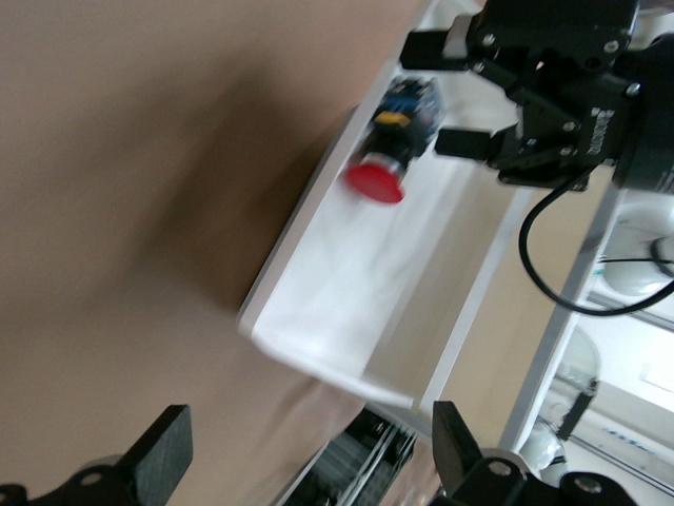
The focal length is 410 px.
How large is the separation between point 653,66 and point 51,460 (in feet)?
1.59

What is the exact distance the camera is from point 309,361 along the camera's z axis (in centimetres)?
29.2

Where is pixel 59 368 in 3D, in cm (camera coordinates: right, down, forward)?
(-21.2, 8.4, 30.6)

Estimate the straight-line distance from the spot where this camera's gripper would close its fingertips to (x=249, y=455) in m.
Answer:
0.47

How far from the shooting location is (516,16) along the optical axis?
199mm

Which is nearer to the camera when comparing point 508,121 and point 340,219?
point 340,219

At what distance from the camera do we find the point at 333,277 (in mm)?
311

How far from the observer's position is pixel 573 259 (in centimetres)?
32.7

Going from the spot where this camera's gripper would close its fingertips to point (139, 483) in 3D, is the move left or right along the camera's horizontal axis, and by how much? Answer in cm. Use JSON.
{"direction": "left", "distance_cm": 4.6}

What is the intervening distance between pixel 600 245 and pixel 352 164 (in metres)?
0.21

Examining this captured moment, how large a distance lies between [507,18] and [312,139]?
0.869ft

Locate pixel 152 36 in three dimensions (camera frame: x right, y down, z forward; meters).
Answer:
(-0.128, -0.150, 0.275)

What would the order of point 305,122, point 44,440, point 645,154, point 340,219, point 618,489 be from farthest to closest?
point 305,122 → point 44,440 → point 340,219 → point 645,154 → point 618,489

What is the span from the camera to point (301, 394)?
62.7 cm

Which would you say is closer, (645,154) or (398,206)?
(645,154)

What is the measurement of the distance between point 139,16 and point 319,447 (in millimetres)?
715

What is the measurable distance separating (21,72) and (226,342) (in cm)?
30.0

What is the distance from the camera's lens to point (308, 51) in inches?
15.35

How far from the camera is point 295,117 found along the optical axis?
40.9 cm

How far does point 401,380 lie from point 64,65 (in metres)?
0.34

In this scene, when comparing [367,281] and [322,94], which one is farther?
[322,94]

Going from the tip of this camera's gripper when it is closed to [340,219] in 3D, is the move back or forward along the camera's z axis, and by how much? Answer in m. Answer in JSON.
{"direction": "forward", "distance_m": 0.127}

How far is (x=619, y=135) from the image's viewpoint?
22.0 centimetres

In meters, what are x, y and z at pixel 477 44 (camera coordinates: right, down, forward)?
(0.073, -0.113, 0.215)

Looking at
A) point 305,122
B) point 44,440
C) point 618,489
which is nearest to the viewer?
point 618,489

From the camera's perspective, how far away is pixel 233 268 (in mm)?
415

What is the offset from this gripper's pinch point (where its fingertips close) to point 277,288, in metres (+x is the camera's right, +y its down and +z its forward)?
(-0.028, -0.043, 0.086)
